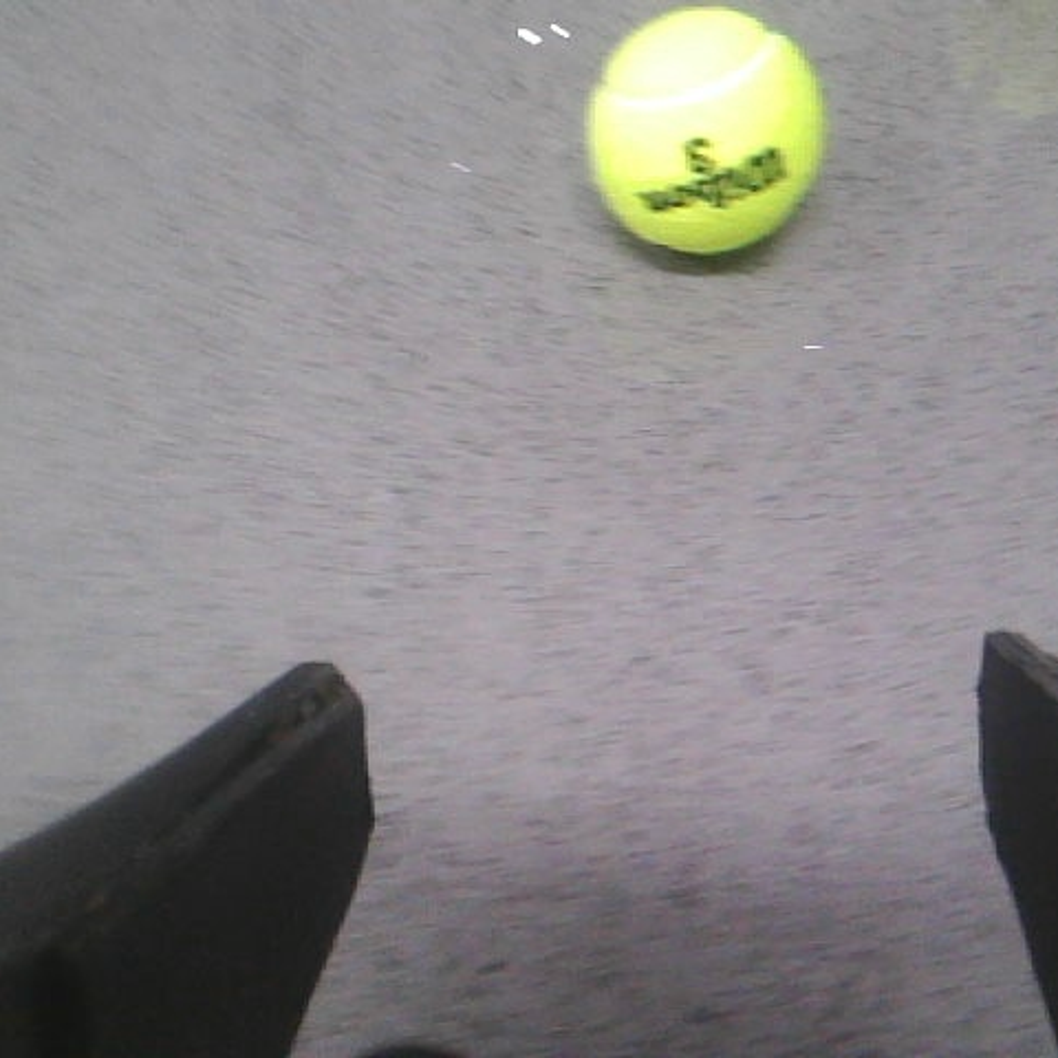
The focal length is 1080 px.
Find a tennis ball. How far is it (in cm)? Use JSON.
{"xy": [704, 122], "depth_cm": 28.4}
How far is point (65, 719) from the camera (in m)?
0.242
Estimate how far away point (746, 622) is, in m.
0.265
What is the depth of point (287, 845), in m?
0.095
